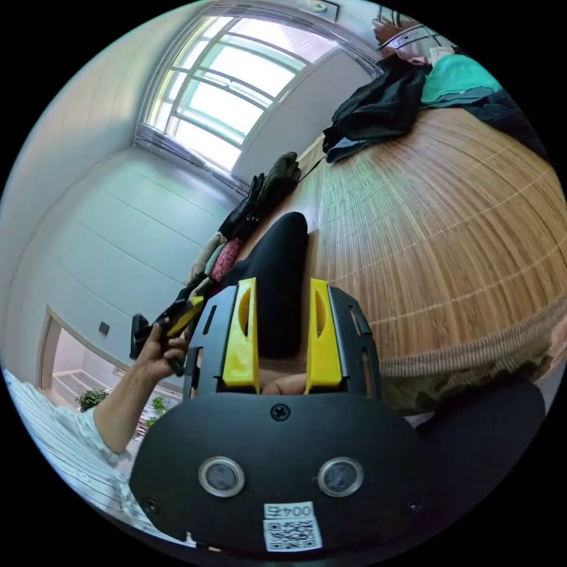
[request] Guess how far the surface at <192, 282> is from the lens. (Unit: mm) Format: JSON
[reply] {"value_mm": 1051}
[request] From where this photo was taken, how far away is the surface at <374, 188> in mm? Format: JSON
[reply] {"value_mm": 251}
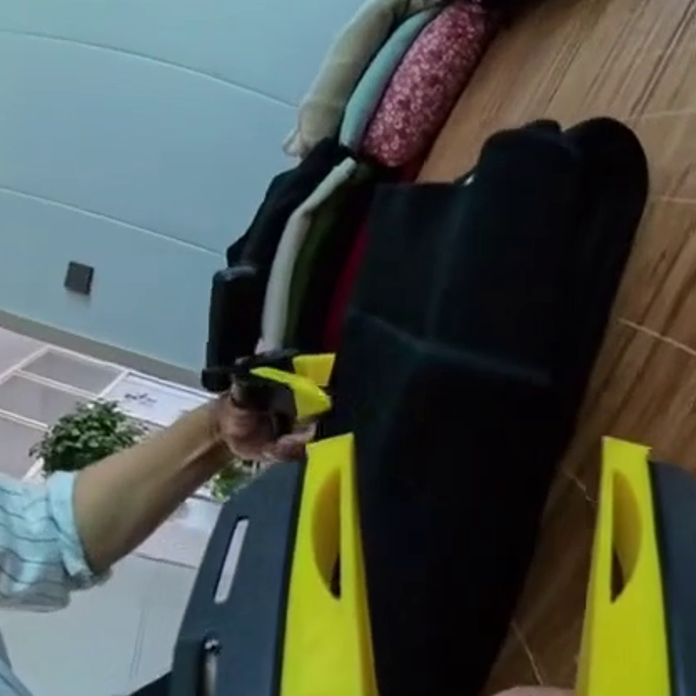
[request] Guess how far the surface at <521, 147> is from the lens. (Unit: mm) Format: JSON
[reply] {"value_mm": 193}
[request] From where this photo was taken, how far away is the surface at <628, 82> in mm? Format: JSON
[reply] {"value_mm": 277}
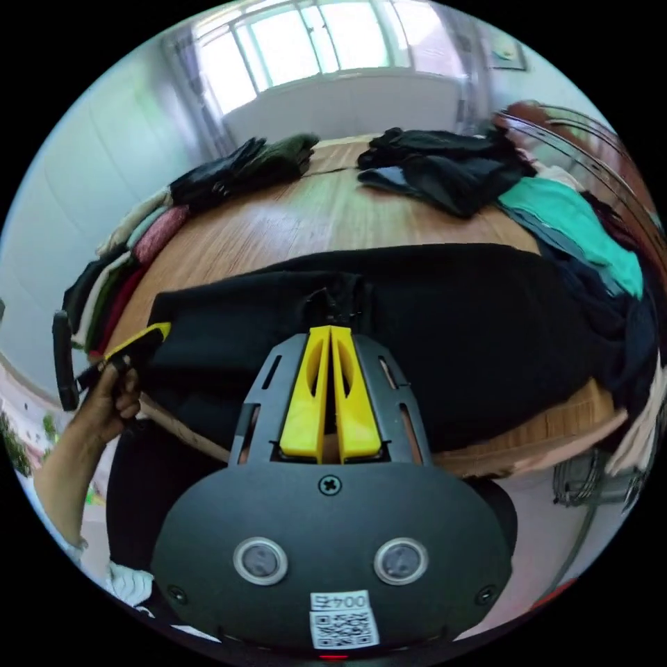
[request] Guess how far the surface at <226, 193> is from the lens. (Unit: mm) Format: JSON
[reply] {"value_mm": 650}
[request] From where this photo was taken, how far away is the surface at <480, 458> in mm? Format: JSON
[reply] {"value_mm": 147}
